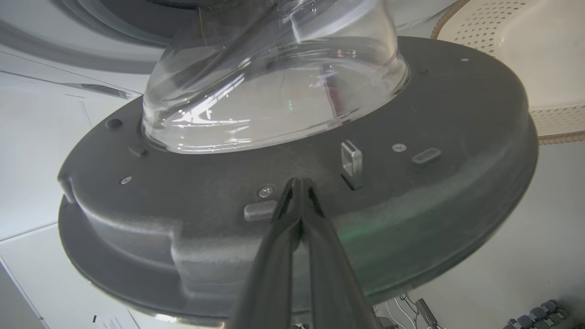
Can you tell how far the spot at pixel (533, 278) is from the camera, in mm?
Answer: 422 mm.
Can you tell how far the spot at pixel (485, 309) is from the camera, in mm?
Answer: 538 mm.
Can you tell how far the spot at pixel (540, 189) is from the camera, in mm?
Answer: 395 mm.
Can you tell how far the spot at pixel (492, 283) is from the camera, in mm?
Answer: 517 mm.
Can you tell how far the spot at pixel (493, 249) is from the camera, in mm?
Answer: 509 mm.
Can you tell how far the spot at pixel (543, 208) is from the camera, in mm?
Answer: 393 mm.
